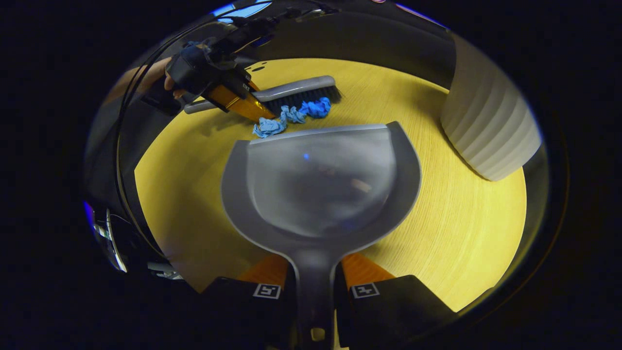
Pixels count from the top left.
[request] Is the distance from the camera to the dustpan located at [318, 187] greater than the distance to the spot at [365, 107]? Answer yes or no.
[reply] No.
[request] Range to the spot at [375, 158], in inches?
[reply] 6.5 inches.
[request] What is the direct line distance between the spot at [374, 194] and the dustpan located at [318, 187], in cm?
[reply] 6.1 centimetres.
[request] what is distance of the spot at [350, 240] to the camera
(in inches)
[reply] 5.0 inches.
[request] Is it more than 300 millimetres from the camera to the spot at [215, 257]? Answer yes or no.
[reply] No.
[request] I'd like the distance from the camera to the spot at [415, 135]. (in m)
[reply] 0.180 metres.
